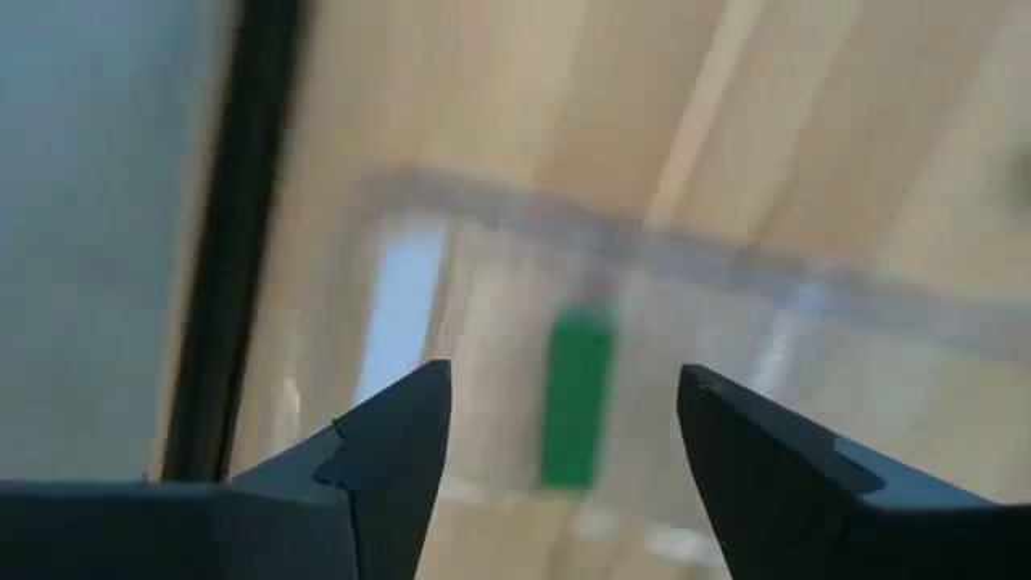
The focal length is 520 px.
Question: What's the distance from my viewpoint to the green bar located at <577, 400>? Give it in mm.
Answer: 230 millimeters

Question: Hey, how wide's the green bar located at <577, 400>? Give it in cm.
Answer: 2.7 centimeters

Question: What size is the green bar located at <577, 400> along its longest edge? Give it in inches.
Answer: 3.4 inches

